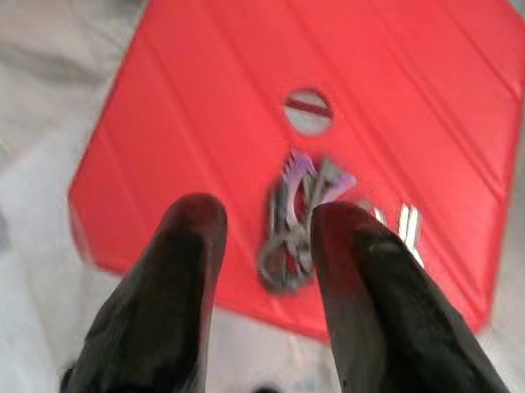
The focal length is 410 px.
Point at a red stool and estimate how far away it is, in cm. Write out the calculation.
Location: (332, 120)
Opposite edges: (107, 100), (511, 180)
Size in pixels = sqrt((511 - 107)^2 + (180 - 100)^2) = 412 px
Actual size: about 26.0 cm
Distance = focal length * actual size / size in pixels = 410 * 26.0 / 412 = 25.9 cm
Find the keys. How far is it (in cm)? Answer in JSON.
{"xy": [294, 217], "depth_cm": 23.5}
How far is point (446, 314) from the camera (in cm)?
6.2
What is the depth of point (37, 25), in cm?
82.3
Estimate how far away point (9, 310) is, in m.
0.67
